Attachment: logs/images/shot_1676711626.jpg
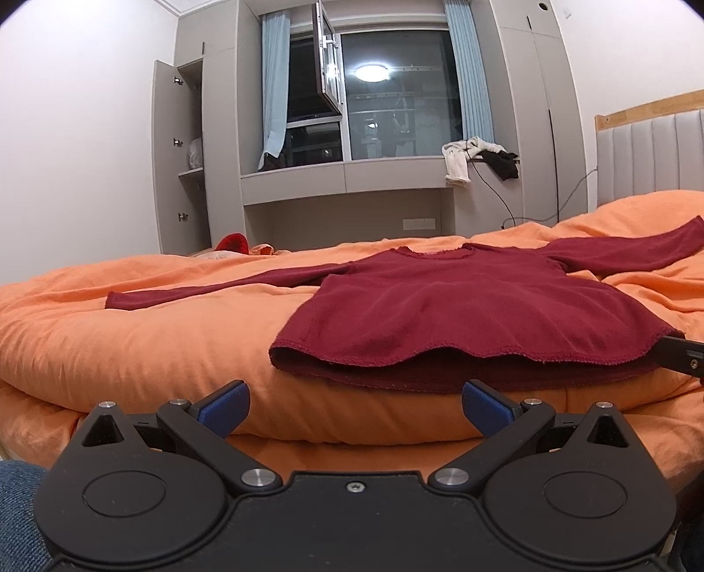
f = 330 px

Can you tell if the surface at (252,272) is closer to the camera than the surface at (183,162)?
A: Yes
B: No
A
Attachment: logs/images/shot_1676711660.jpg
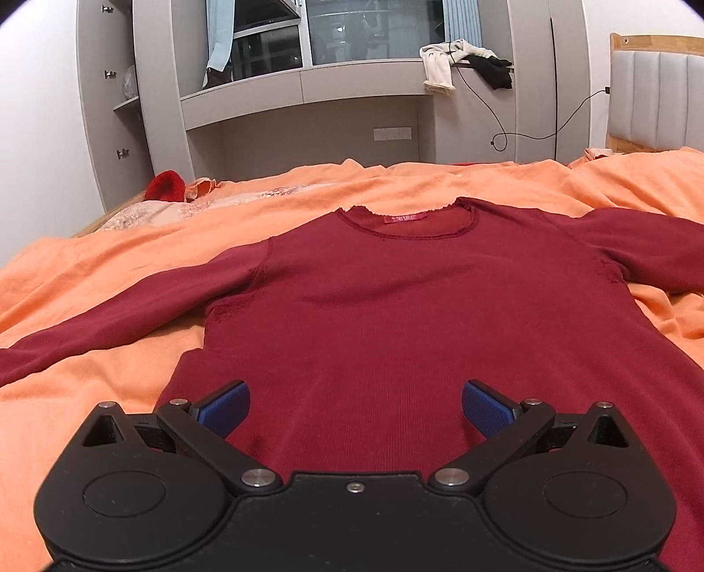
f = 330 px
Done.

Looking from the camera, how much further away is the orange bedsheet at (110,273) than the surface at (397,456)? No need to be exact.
0.2 meters
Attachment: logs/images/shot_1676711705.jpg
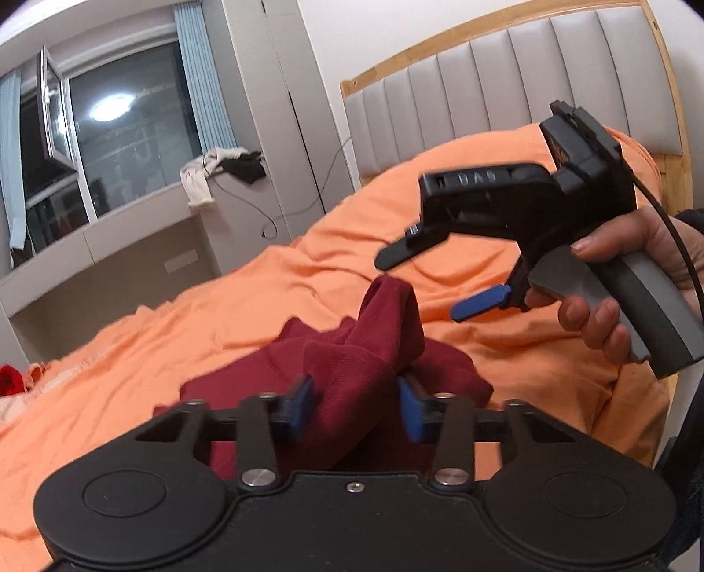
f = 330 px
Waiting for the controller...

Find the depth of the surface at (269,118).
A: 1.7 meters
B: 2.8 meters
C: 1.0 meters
A
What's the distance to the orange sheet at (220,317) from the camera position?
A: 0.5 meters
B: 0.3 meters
A
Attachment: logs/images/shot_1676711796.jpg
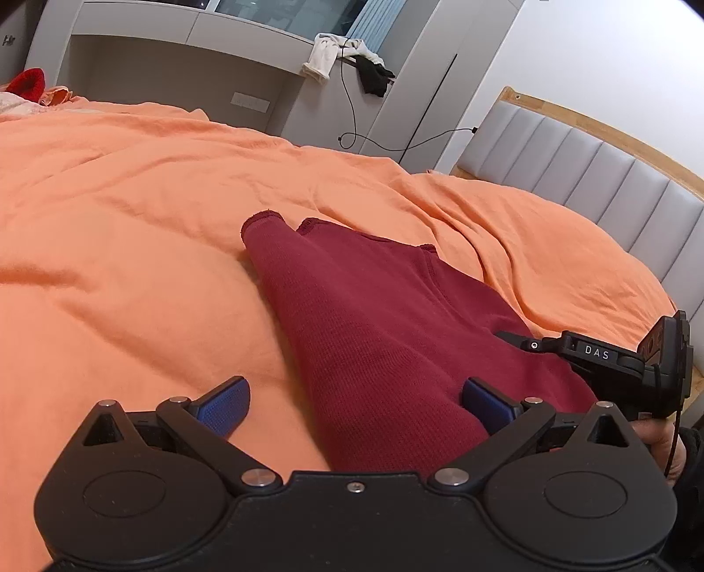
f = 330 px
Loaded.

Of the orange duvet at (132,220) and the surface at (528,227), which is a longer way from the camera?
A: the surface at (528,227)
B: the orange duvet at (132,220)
A
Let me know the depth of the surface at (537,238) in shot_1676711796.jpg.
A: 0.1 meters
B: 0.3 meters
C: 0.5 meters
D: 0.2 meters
C
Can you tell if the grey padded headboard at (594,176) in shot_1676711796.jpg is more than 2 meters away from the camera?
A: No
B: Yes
A
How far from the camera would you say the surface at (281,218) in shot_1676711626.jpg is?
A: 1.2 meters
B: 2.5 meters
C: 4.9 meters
B
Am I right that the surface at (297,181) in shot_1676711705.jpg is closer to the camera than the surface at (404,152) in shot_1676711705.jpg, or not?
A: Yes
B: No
B
